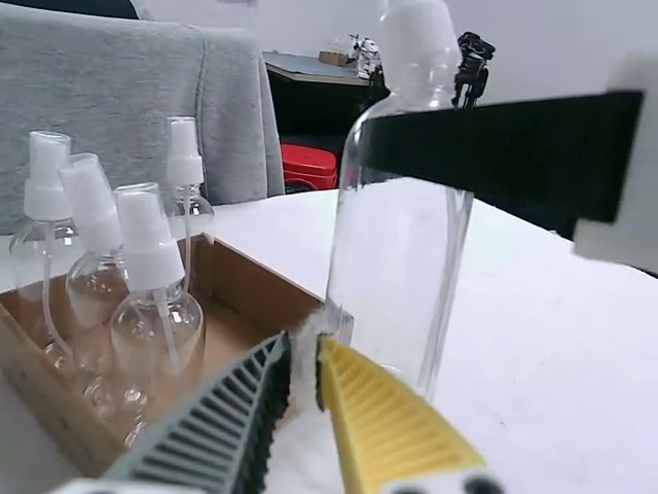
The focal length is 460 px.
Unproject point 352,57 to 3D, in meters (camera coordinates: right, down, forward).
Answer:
(0.090, -0.798, 1.959)

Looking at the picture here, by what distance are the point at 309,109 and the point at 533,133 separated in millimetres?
1882

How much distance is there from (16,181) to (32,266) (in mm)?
195

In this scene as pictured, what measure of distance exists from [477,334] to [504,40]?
2001 millimetres

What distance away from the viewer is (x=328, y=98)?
191.1 cm

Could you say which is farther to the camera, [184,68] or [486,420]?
[184,68]

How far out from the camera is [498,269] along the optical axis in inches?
19.96

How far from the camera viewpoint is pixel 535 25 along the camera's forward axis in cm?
192.2

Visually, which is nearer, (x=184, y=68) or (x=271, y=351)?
(x=271, y=351)

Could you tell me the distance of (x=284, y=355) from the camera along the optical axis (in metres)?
0.12

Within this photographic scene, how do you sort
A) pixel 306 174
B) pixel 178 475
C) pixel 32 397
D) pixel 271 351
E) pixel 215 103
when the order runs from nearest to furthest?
1. pixel 178 475
2. pixel 271 351
3. pixel 32 397
4. pixel 215 103
5. pixel 306 174

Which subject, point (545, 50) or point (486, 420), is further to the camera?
point (545, 50)

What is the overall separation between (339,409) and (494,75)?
2261mm

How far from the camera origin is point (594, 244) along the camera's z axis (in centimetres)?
8.1

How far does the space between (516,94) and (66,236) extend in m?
2.12

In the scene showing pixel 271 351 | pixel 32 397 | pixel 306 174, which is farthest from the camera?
pixel 306 174

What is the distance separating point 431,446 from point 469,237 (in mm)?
513

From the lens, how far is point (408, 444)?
0.09m

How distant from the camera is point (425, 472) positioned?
0.267ft

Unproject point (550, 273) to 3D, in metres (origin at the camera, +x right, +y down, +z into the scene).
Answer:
(0.243, 0.029, 0.515)

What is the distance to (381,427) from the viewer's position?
0.09 m

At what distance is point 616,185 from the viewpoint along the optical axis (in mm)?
76

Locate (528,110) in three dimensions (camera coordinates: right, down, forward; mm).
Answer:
(36, -25, 85)
